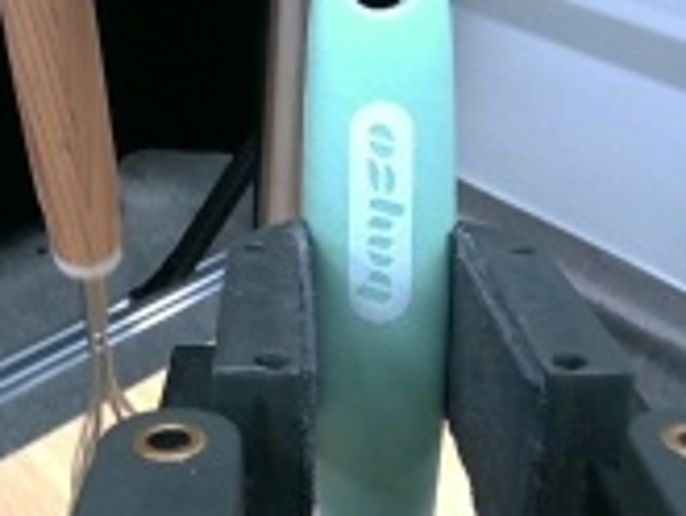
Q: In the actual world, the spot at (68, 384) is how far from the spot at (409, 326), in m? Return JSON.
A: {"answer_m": 1.40}
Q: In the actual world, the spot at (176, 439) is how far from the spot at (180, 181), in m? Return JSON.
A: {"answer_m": 1.82}
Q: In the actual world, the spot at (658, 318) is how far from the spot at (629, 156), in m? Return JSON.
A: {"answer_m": 0.29}
